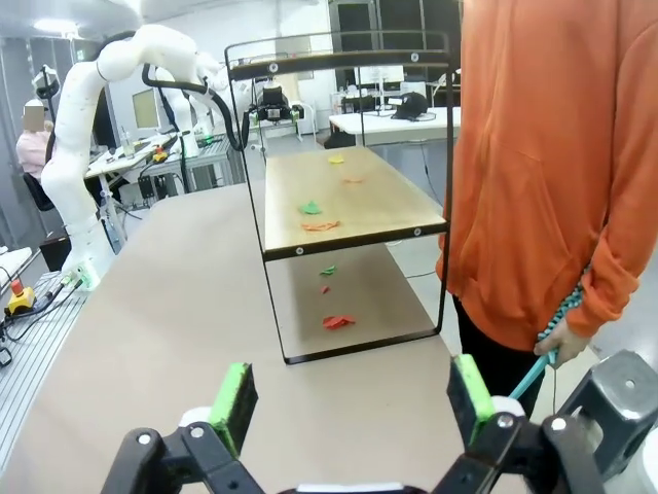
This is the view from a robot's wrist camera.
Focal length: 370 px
> In this image, is pixel (x=399, y=206) over 30cm away from the camera? Write 1 for yes and 0 for no.
1
> Please tell me the depth of pixel (x=219, y=238) as seen from the camera. Tell me briefly.
Depth: 83.7cm.
> Distance between pixel (x=400, y=219) and pixel (x=341, y=412) please
Answer in a sentence.
My estimate is 21.6cm.
> nearer the camera? pixel (x=365, y=193) or pixel (x=400, y=219)
Answer in a sentence.
Pixel (x=400, y=219) is in front.
> I want to know how far pixel (x=386, y=210) is from pixel (x=365, y=193). Tell me briefly.
6.1cm or so.
> Depth difference? pixel (x=114, y=19) vs. pixel (x=386, y=210). Tell me briefly.
Roughly 270.0cm.
> Camera-to-pixel (x=341, y=412) range? Tell me briefly.
Approximately 38.1cm.
